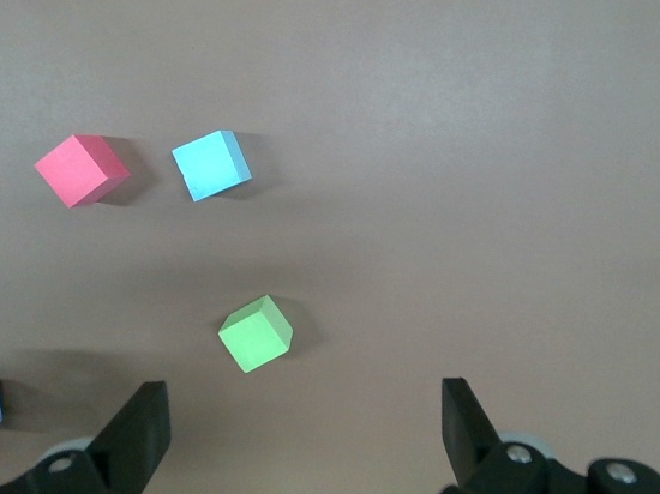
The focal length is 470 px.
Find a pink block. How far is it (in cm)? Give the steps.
Pixel: (83, 169)
Opposite edges: (55, 191), (110, 147)
Apparent size = sqrt((110 - 55)**2 + (191 - 147)**2) = 70 px
Physical size ~ 7.9 cm
Depth = focal length * physical size / apparent size = 470 * 7.9 / 70 = 53.0 cm
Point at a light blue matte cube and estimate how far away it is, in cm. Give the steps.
Pixel: (210, 161)
Opposite edges: (183, 176), (241, 152)
Apparent size = sqrt((241 - 183)**2 + (176 - 152)**2) = 63 px
Physical size ~ 6.9 cm
Depth = focal length * physical size / apparent size = 470 * 6.9 / 63 = 51.5 cm
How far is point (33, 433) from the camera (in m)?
0.625
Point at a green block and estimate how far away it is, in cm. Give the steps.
Pixel: (256, 333)
Opposite edges: (229, 350), (284, 317)
Apparent size = sqrt((284 - 229)**2 + (350 - 317)**2) = 64 px
Physical size ~ 7.4 cm
Depth = focal length * physical size / apparent size = 470 * 7.4 / 64 = 54.3 cm
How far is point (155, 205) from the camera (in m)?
0.572
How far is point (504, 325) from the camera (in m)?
0.589
